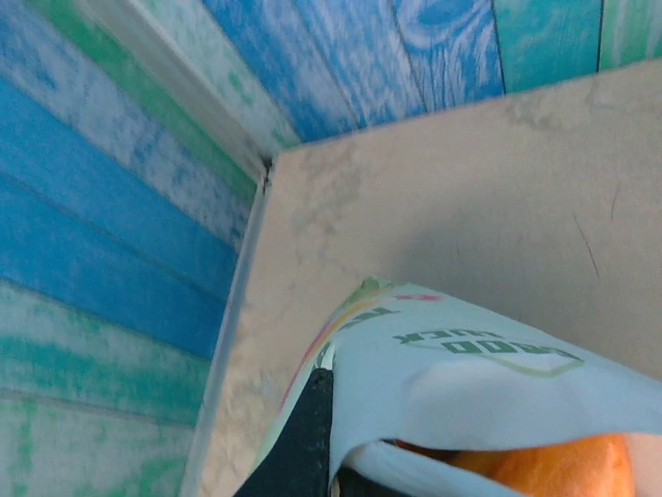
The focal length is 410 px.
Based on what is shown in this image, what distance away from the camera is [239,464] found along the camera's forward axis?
1.323 feet

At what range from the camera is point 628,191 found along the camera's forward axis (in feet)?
1.170

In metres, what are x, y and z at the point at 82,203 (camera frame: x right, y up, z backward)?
(-0.248, 0.045, -0.396)

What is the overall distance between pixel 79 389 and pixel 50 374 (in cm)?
3.2

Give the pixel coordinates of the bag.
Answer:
(465, 362)

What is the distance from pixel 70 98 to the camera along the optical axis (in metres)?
0.396

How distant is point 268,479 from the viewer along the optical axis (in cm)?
5.7

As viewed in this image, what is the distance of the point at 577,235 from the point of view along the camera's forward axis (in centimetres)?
35.9

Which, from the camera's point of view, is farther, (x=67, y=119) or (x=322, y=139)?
(x=322, y=139)

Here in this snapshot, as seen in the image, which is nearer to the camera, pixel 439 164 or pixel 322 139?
pixel 439 164

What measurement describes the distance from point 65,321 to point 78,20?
0.304 metres

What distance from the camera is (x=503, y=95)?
0.487 m

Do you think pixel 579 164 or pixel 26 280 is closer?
pixel 26 280

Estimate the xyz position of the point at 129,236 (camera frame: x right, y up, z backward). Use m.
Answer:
(-0.223, 0.014, -0.441)

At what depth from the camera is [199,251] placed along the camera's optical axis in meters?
0.531

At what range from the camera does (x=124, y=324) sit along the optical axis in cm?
42.4

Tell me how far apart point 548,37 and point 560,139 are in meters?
0.111

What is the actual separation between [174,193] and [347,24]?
0.932 feet
